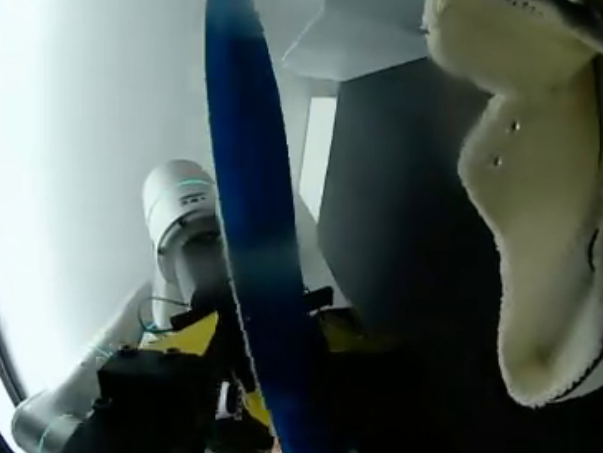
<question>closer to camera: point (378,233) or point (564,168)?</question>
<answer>Point (564,168).</answer>
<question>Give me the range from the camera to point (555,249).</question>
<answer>Roughly 149mm.</answer>
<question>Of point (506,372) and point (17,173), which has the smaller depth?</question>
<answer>Point (506,372).</answer>
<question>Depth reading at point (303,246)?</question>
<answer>Roughly 1799mm.</answer>
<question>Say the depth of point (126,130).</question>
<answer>Roughly 1401mm.</answer>
